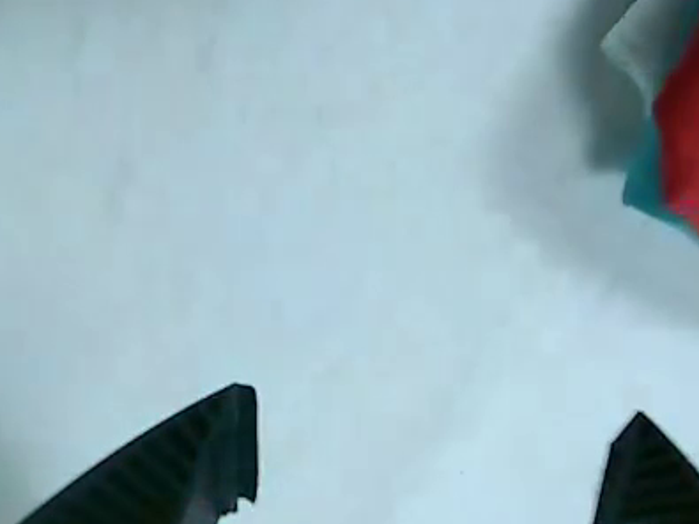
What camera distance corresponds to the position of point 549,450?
10.77 inches

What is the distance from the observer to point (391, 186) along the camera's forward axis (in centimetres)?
25.0

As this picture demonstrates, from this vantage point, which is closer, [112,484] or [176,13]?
[112,484]

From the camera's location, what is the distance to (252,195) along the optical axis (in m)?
0.24

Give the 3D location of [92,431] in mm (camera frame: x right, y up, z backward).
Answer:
(-82, -54, -249)

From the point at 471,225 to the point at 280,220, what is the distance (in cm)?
6.1

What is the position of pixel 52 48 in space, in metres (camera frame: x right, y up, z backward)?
(-0.086, 0.061, -0.229)

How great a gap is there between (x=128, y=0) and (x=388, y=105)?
0.268 feet

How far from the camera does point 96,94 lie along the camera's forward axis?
0.765 feet

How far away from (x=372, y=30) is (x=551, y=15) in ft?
0.18

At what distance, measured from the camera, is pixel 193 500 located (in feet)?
0.34

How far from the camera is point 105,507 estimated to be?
0.10m

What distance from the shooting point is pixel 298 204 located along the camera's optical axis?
247 mm

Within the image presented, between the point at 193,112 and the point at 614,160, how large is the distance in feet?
0.43

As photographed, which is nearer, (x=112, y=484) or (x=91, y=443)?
(x=112, y=484)

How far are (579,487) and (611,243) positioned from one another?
85 millimetres

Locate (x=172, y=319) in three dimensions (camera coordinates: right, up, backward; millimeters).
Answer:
(-56, -18, -248)

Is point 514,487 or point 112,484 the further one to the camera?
point 514,487

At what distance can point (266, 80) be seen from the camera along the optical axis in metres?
0.24

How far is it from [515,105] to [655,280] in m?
0.07

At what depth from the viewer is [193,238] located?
24.4cm

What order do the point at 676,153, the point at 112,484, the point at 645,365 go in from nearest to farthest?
1. the point at 112,484
2. the point at 676,153
3. the point at 645,365

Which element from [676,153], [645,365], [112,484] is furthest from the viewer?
[645,365]
